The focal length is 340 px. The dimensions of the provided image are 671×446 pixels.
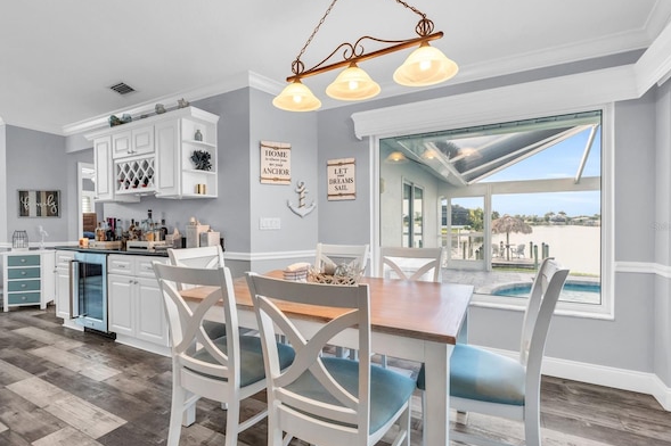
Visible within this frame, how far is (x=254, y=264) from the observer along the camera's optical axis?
324cm

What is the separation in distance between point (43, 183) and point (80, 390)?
4.05m

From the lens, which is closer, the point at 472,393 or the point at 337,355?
the point at 472,393

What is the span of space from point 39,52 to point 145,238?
1.88m

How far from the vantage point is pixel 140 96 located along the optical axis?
12.1 feet

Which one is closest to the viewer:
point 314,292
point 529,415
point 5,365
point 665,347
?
point 314,292

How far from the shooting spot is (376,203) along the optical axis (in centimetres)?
361

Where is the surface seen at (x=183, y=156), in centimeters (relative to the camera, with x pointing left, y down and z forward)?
(146, -64, 327)

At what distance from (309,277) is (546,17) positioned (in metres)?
2.35

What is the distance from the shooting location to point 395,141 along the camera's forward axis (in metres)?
3.59

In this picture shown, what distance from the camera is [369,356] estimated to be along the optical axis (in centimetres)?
109

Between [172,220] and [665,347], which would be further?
[172,220]

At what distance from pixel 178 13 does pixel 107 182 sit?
2462 millimetres

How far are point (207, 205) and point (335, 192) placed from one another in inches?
53.4

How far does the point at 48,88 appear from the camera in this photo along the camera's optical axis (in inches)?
138

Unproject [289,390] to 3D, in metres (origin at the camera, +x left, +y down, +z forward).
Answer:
(0.18, 0.66, 1.33)

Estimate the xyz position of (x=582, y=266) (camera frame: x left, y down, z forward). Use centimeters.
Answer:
(-203, 36, 285)

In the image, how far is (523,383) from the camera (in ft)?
4.70

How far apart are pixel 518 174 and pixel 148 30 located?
3.25m

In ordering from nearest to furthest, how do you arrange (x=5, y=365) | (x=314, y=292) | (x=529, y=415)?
(x=314, y=292) < (x=529, y=415) < (x=5, y=365)

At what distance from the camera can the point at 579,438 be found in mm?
1922

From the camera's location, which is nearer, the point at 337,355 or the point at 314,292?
the point at 314,292

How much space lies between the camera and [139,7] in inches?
87.4
